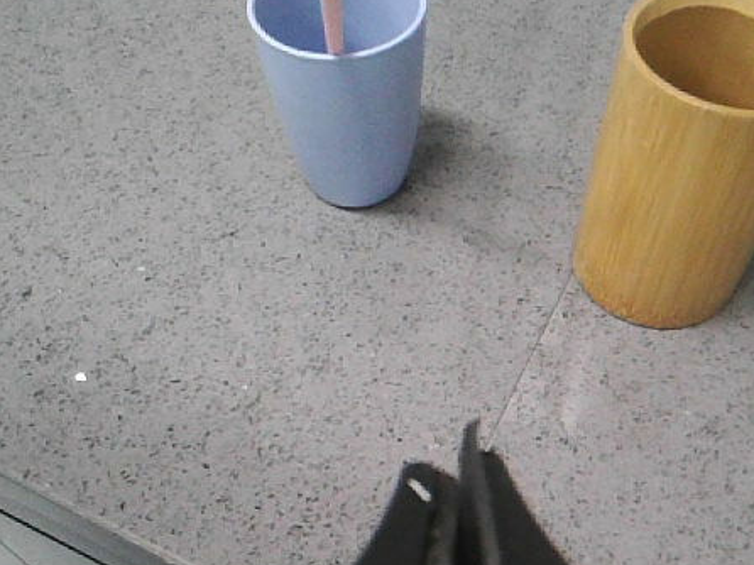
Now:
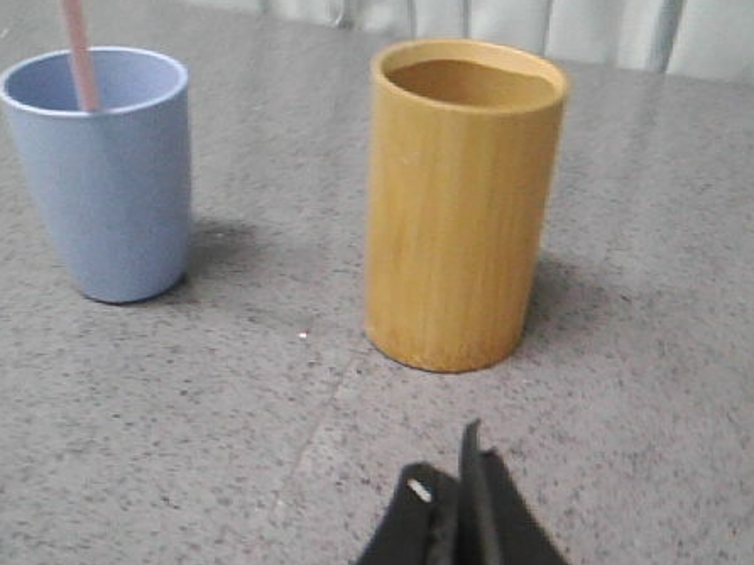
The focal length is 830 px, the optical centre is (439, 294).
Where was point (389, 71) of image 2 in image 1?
[640, 31]
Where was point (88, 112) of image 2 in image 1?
[335, 55]
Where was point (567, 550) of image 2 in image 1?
[746, 543]
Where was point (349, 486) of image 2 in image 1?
[548, 443]
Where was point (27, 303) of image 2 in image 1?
[268, 199]
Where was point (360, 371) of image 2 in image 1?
[566, 314]
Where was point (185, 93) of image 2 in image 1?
[423, 21]
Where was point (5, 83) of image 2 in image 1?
[259, 6]
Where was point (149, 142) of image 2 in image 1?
[390, 81]
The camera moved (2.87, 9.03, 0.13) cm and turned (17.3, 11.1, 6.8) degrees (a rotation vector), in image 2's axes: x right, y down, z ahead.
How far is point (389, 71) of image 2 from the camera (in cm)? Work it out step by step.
Same point in image 1: (640, 31)
Lens distortion: small
Without the rotation = (640, 31) rotated by (-17.3, -11.1, -6.8) degrees = (453, 282)
Disparity in y = 282 − 71 = 211 px
Pixels from centre = 282 − 294 = -12 px
Depth = (focal length × move down − pixels from centre × move ahead) ÷ disparity = (830 × 9.03 − (-12) × 0.13) ÷ 211 = (7494.9 − (-1.56)) ÷ 211 = 7496.46 ÷ 211 = 35.5 cm
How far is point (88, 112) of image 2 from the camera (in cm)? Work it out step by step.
Same point in image 1: (335, 55)
Lens distortion: small
Without the rotation = (335, 55) rotated by (-17.3, -11.1, -6.8) degrees = (159, 331)
Disparity in y = 331 − 112 = 219 px
Pixels from centre = 331 − 294 = 37 px
Depth = (focal length × move down − pixels from centre × move ahead) ÷ disparity = (830 × 9.03 − 37 × 0.13) ÷ 219 = (7494.9 − 4.81) ÷ 219 = 7490.09 ÷ 219 = 34.2 cm
